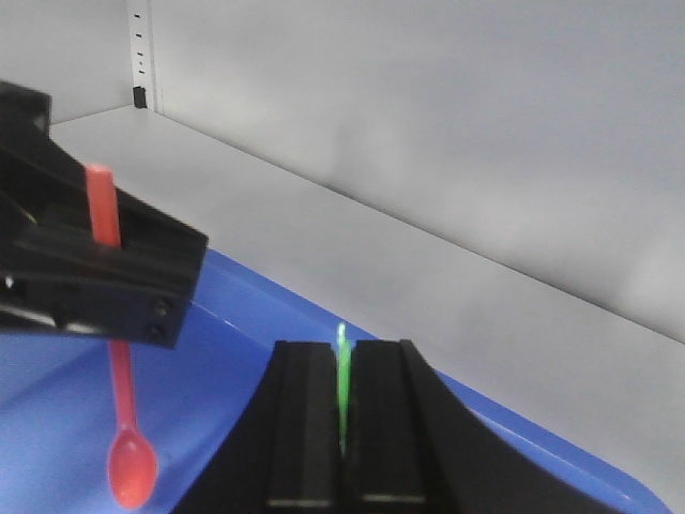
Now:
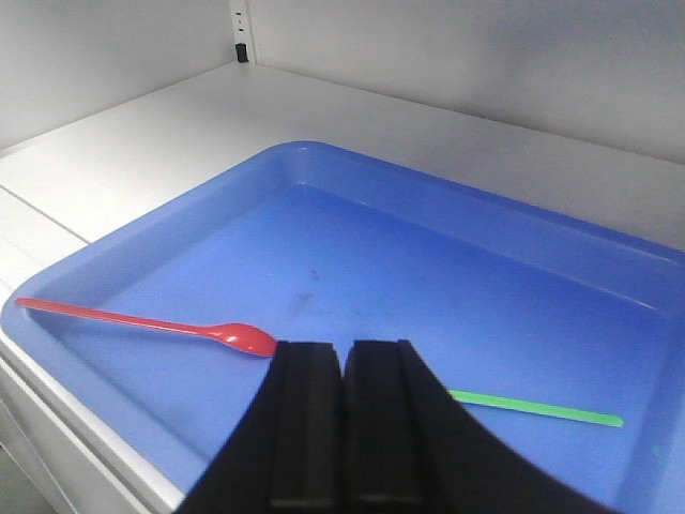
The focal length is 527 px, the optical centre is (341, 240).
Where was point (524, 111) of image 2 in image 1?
[446, 222]
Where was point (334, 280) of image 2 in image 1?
hidden
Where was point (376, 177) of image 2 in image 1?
[273, 308]
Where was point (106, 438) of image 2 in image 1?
out of view
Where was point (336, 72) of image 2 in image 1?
[247, 139]
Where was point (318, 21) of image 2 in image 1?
[231, 82]
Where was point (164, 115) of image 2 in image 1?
hidden
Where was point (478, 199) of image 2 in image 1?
hidden
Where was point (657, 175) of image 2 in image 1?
[579, 320]
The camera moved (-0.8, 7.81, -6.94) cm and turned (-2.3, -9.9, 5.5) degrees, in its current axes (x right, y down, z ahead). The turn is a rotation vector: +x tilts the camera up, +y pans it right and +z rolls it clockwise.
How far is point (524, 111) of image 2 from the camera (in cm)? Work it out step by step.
Same point in image 1: (446, 222)
Lens distortion: small
Corrected for the turn = (446, 222) rotated by (2.3, 9.9, -5.5) degrees = (542, 184)
Parallax in y = 184 − 111 = 73 px
Pixels from centre = 184 − 240 = -56 px
Depth = (focal length × move down − pixels from centre × move ahead) / parallax = (527 × 7.81 − (-56) × (-6.94)) / 73 = (4115.87 − 388.64) / 73 = 3727.23 / 73 = 51.1 cm
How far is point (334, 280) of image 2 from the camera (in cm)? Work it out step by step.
Same point in image 1: hidden, so can't triangulate
Depth by eye ≈ 33.7 cm
